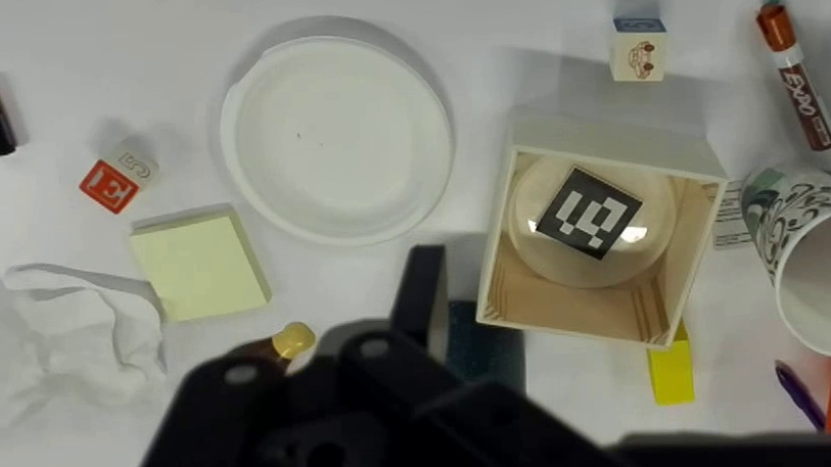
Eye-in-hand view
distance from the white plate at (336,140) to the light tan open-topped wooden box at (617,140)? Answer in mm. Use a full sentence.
A string stretched from the white plate at (336,140) to the light tan open-topped wooden box at (617,140) would measure 188 millimeters.
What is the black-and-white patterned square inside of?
The black-and-white patterned square is inside the open wooden box.
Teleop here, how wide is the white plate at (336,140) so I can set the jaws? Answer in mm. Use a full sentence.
The span of the white plate at (336,140) from edge to edge is 154 millimeters.
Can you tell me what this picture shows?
It shows a white tabletop seen from above, with a plate, a wooden box, toy blocks, sticky notes, a patterned cup, a marker and other small items, and part of a dark gripper at the bottom.
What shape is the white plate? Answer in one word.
Round
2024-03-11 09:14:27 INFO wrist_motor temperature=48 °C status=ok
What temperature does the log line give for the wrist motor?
The log line gives a wrist motor temperature of 48 °C.
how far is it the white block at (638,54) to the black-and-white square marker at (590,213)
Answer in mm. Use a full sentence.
Measured in 3D, the distance from the white block at (638,54) to the black-and-white square marker at (590,213) is 127 millimeters.
